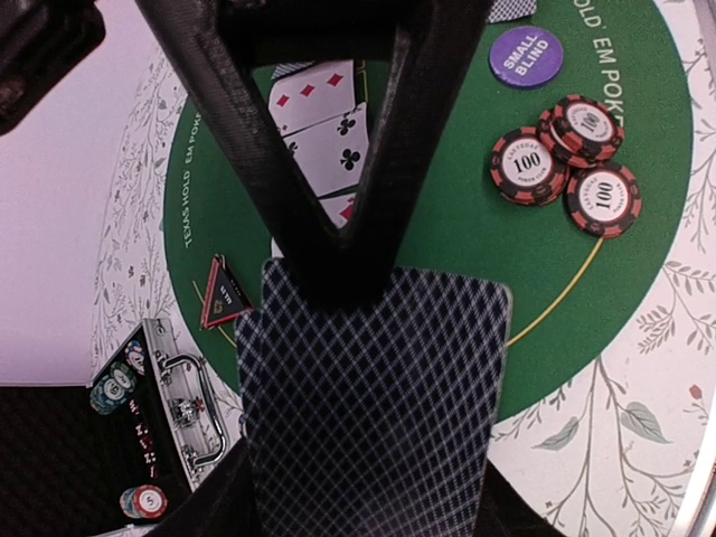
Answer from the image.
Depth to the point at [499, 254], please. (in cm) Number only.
19.6
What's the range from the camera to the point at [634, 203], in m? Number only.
0.152
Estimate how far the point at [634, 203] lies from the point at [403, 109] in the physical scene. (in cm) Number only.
15.7
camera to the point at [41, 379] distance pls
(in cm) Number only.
42.6
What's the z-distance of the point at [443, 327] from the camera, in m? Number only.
0.075
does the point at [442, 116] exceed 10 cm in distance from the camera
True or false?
False
